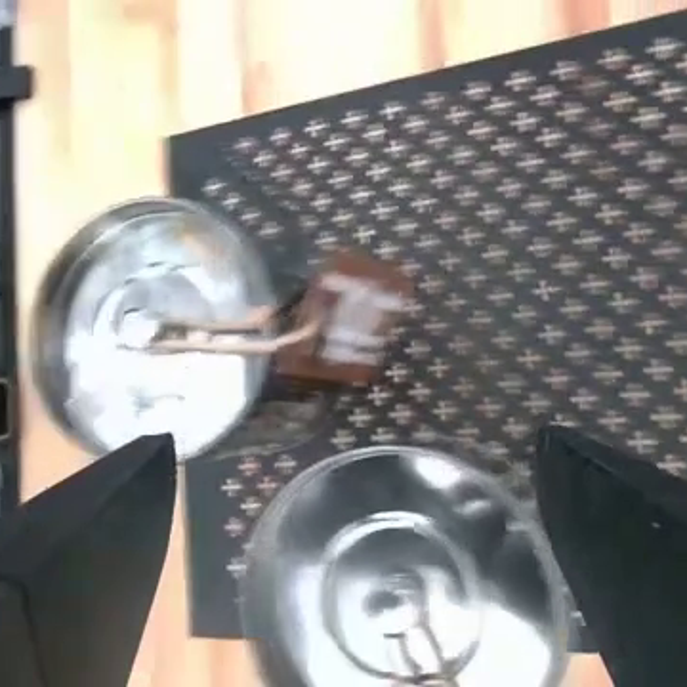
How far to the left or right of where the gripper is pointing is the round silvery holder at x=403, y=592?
Right: 13 mm.

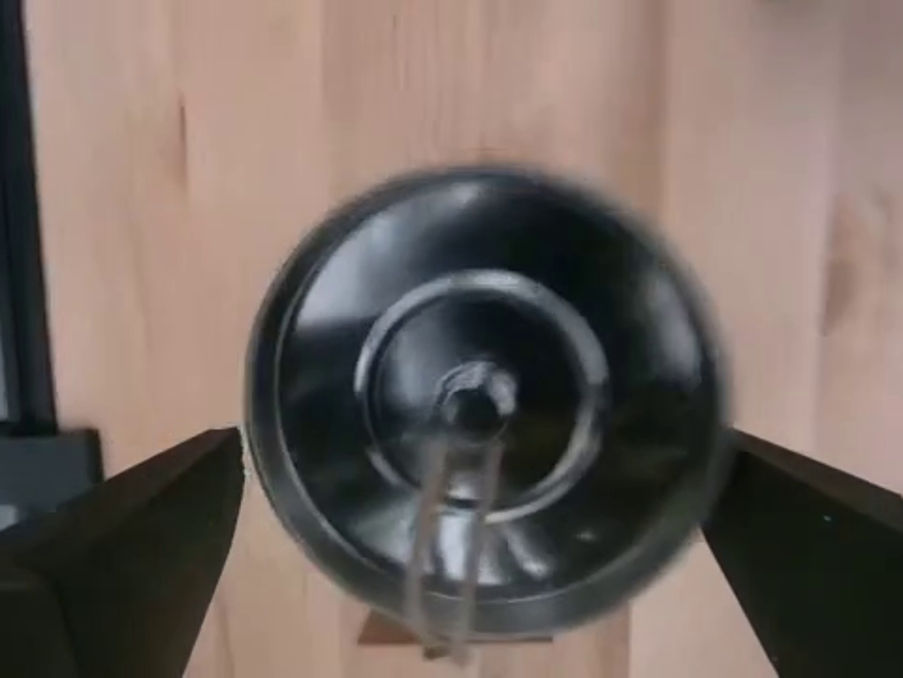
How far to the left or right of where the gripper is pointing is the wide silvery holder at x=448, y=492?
Left: 4 mm.

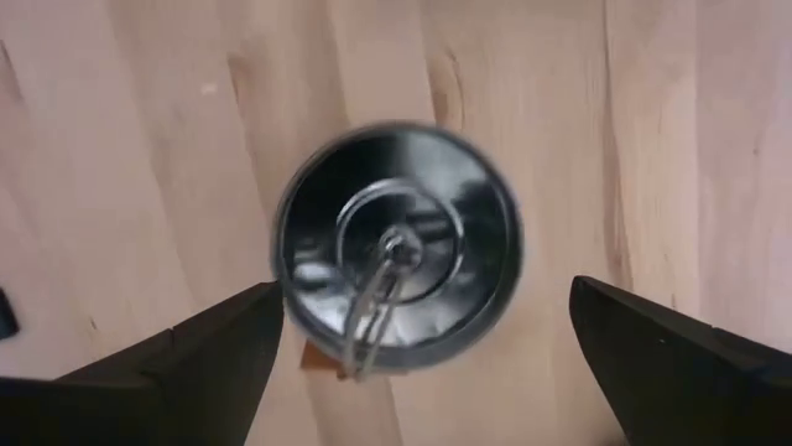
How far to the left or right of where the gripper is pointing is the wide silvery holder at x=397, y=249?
Left: 9 mm.

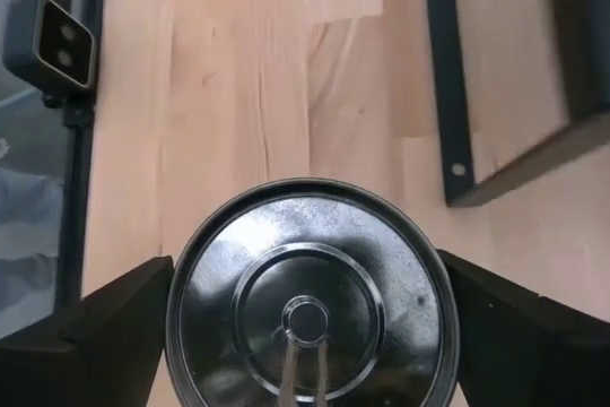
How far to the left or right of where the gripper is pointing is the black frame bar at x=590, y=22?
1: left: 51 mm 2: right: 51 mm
2

